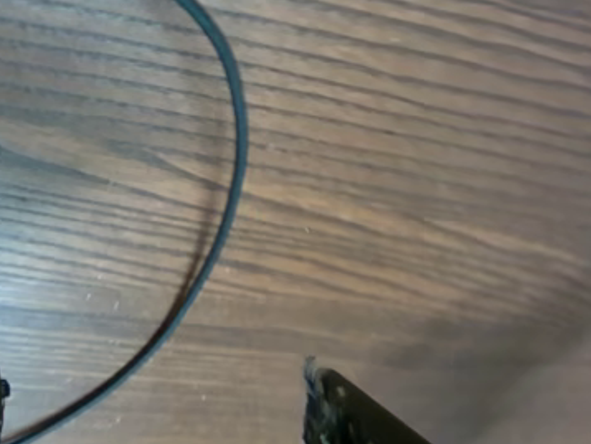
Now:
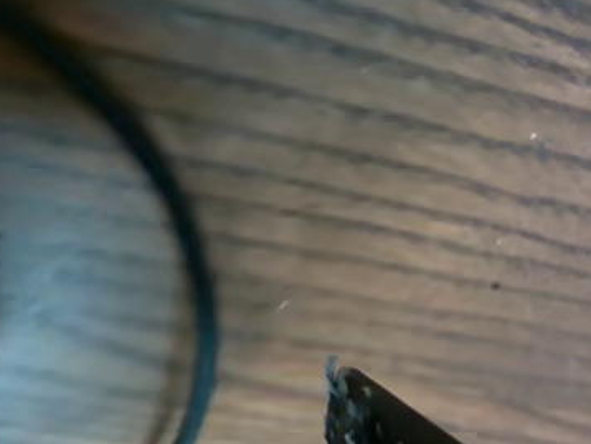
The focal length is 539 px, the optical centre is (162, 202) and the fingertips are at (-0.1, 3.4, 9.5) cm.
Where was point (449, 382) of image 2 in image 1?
[370, 199]
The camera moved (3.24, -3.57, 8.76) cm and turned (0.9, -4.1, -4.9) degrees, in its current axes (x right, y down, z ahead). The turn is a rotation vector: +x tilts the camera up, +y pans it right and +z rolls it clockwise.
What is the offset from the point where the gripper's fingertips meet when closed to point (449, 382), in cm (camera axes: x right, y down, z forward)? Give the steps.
Match in image 1: (370, 199)
Lens distortion: small
Without the rotation = (370, 199) rotated by (-0.9, 4.1, 4.9) degrees = (415, 228)
Parallax in y = 228 - 382 = -154 px
Pixels from centre = 228 - 202 = 26 px
Depth = (focal length · move down - pixels from centre · move ahead) / parallax = (539 · (-3.57) - 26 · 8.76) / (-154) = (-1924.23 - 227.76) / (-154) = -2151.99 / (-154) = 14.0 cm
Right of the camera = (x - centre x) · depth / focal length = (449 - 162) · 14.0 / 539 = 7.5 cm
Down from the camera = (y - centre y) · depth / focal length = (382 - 202) · 14.0 / 539 = 4.7 cm
From the fingertips = (right, down, depth) - fingertips = (7.5, 4.7, 14.0) - (-0.1, 3.4, 9.5) = (7.6, 1.3, 4.5) cm
Would the fingertips close on that exact spot? no
